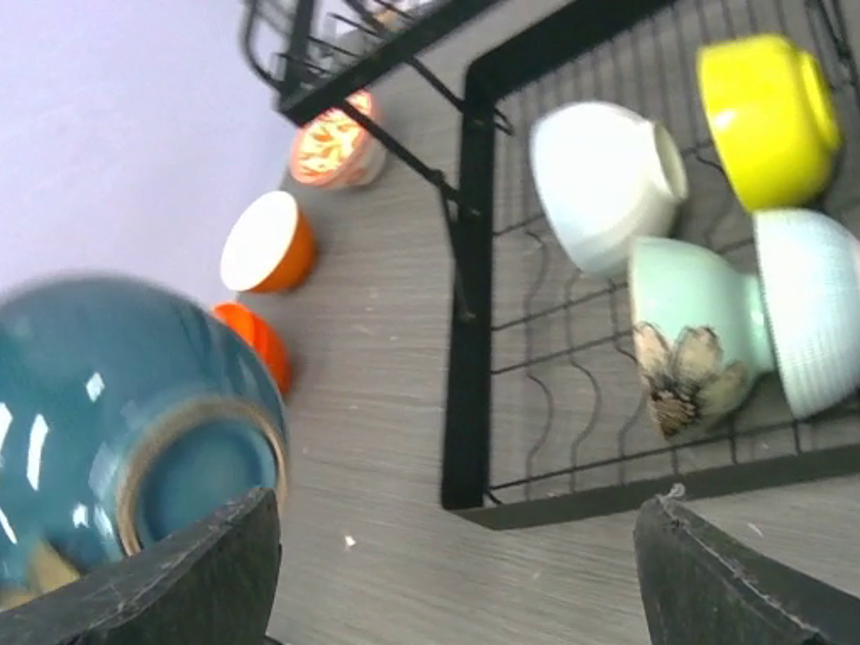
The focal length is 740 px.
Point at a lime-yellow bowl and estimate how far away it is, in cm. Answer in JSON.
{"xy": [771, 114], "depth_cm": 38.4}
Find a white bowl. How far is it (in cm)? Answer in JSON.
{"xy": [611, 181], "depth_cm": 43.5}
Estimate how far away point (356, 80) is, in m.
0.39
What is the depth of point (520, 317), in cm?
57.9
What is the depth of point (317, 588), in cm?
62.8
